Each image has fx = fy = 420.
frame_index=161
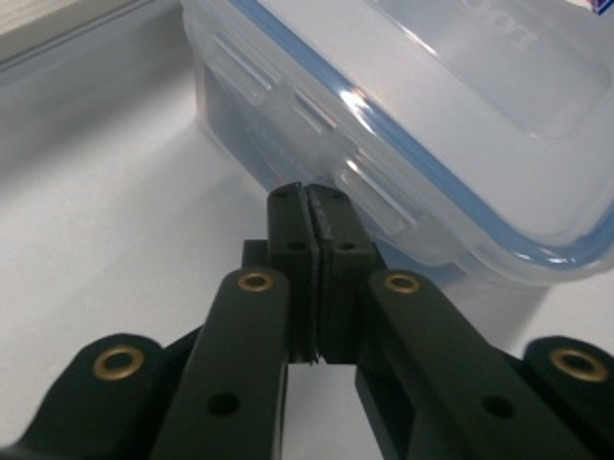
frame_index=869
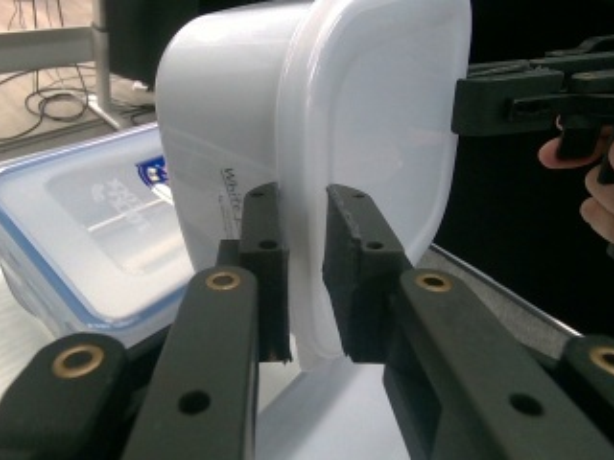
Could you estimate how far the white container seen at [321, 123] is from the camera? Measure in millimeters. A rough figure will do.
122 mm
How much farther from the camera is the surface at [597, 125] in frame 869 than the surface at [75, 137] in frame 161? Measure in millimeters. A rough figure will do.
33 mm
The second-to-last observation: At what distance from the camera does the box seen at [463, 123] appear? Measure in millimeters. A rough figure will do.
185 mm
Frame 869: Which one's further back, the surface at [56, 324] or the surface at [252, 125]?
the surface at [56, 324]
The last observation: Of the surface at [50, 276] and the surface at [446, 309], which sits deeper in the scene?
the surface at [50, 276]
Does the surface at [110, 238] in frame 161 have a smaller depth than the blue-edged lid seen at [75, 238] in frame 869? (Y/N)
Y
